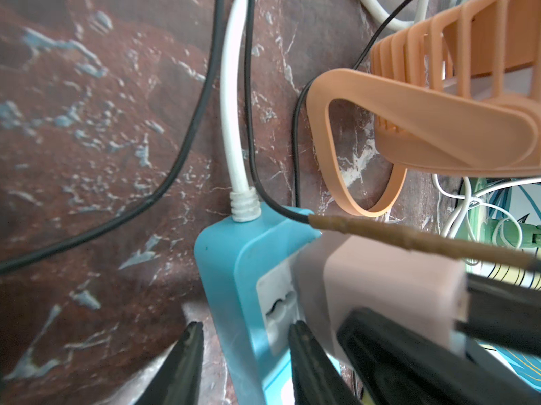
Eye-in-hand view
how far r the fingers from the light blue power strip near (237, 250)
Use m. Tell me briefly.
The light blue power strip is 0.04 m away.
